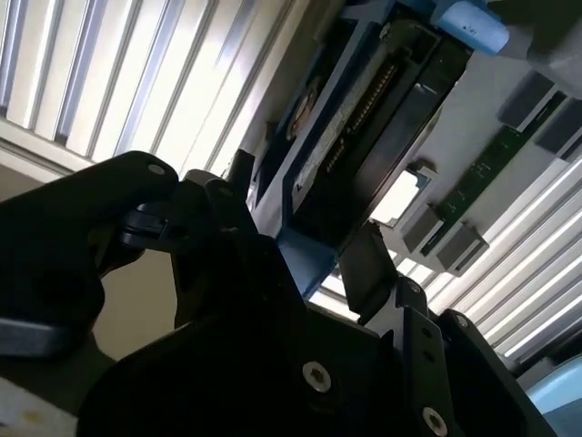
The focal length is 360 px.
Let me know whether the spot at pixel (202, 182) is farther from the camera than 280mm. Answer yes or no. No.
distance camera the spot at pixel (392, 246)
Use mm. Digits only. 295
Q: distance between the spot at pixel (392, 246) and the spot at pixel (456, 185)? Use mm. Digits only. 68
